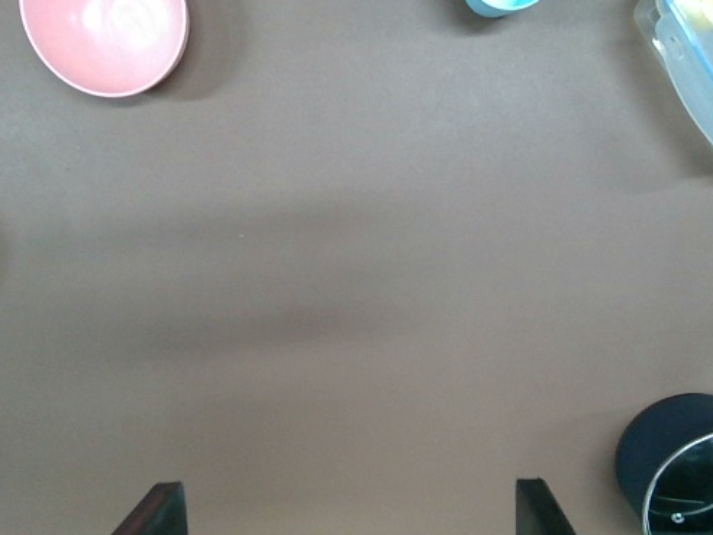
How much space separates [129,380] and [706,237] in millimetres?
615

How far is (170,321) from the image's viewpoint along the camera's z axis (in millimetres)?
593

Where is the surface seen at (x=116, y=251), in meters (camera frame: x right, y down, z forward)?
(-0.241, -0.016, 0.581)

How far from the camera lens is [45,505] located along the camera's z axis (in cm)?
65.1

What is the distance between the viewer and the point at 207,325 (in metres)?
0.591

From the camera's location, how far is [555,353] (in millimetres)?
574

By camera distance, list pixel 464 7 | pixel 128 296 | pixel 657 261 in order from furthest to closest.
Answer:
pixel 128 296, pixel 657 261, pixel 464 7

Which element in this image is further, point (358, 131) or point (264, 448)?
point (264, 448)

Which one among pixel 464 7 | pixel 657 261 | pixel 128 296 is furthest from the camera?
pixel 128 296

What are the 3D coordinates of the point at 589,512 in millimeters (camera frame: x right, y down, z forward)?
(264, 278, 611)

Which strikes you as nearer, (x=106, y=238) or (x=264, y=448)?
(x=106, y=238)

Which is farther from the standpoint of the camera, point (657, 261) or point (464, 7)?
point (657, 261)

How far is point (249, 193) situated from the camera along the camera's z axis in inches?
22.02

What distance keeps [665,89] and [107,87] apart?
0.510m

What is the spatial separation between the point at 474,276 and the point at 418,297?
0.201 feet

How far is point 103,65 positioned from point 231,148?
13.0 cm

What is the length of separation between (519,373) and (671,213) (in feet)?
0.724

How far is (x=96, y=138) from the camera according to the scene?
1.830ft

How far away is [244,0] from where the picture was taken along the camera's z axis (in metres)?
0.521

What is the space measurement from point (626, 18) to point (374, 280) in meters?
0.339

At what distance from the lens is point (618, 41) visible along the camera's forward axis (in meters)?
0.506

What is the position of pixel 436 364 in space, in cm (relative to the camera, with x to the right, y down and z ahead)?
(8.5, 10.2, 58.5)

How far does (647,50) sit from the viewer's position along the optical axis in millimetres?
505
